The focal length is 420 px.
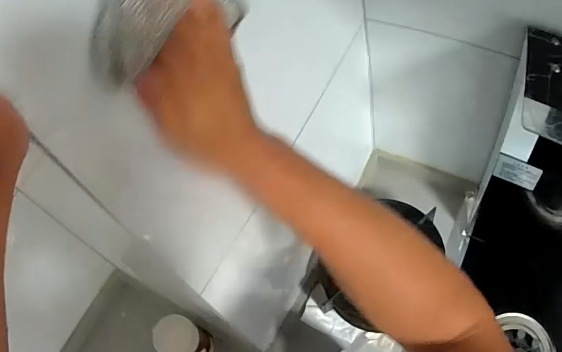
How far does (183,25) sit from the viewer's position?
0.919ft

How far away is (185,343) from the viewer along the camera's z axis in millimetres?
722

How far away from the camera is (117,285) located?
2.975ft

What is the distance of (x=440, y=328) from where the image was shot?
0.314 metres

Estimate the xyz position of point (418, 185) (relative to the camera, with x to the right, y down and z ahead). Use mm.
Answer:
(321, 16, 928)

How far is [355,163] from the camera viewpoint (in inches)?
36.27

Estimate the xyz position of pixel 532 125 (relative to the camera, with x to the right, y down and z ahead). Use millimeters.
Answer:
(295, -63, 414)

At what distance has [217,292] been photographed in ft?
1.651

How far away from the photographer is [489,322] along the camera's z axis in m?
0.304

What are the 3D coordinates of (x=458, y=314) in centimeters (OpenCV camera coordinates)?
(15.5, 11.0, 31.4)

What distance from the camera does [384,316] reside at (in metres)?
0.336

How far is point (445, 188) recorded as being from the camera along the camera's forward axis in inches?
35.94
